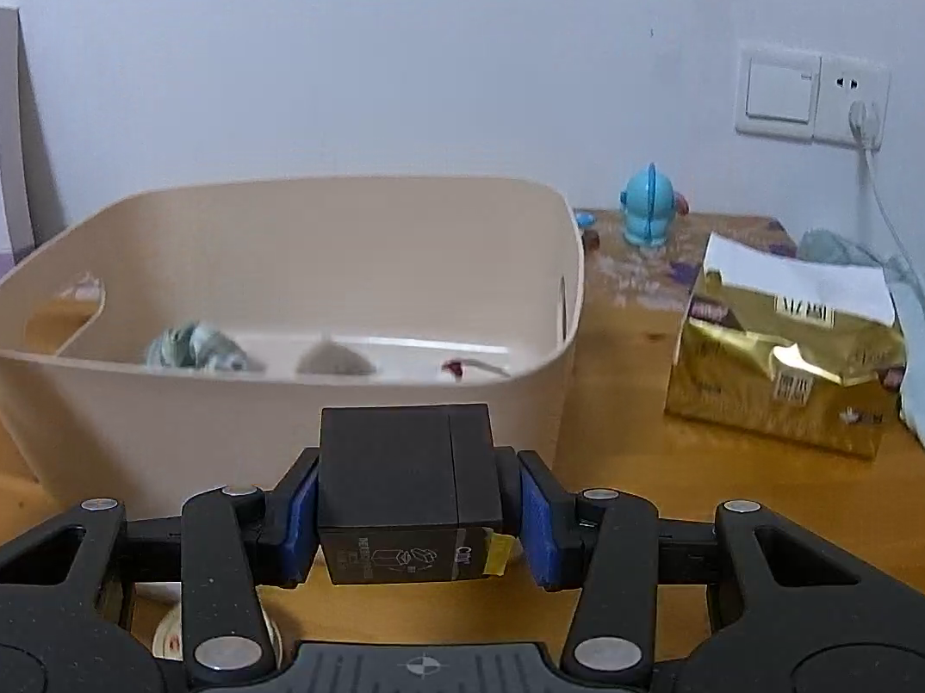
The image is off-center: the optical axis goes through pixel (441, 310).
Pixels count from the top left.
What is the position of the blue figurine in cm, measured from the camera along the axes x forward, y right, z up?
(52.3, 19.6, 9.7)
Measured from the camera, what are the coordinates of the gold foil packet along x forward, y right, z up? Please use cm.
(29.3, 19.2, -2.6)
